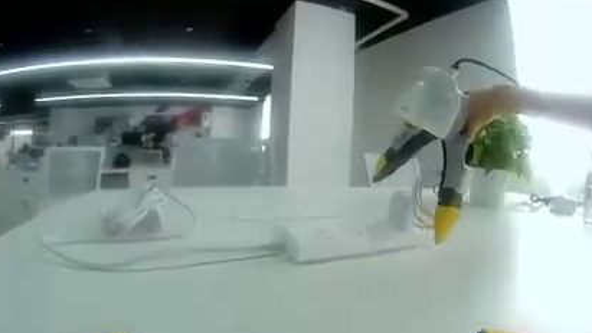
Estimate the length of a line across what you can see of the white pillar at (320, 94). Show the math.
Real span: about 81.6 cm
Edge pixels: (273, 93), (353, 95)
Span in pixels = sqrt((353 - 273)^2 + (95 - 93)^2) = 80 px
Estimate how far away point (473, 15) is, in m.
1.81
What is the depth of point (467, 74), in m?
1.99
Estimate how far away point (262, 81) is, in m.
4.12
